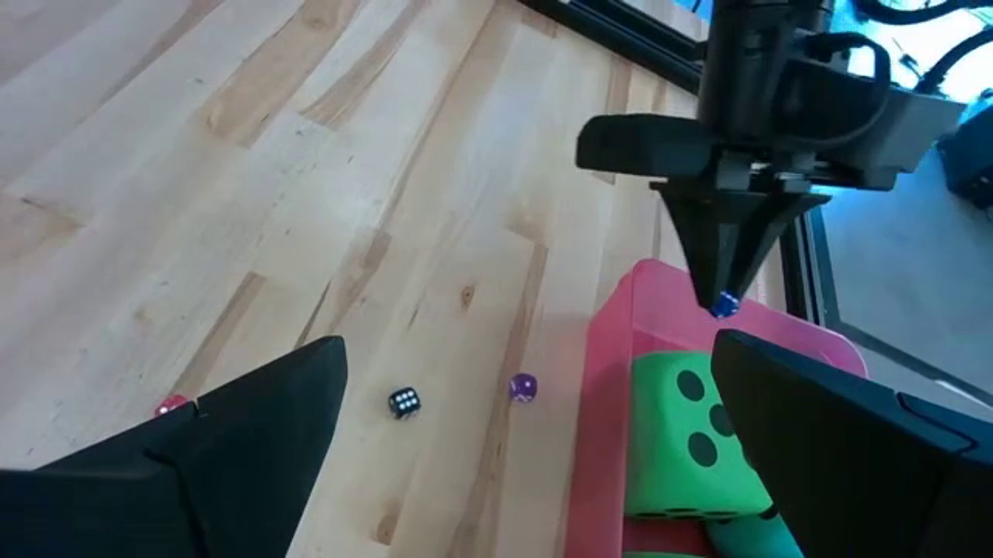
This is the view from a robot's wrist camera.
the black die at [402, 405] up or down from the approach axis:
down
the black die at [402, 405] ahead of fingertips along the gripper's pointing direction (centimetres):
13.9
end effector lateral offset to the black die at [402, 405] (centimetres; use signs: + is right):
-6.0
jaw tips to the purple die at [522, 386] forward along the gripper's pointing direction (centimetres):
17.1
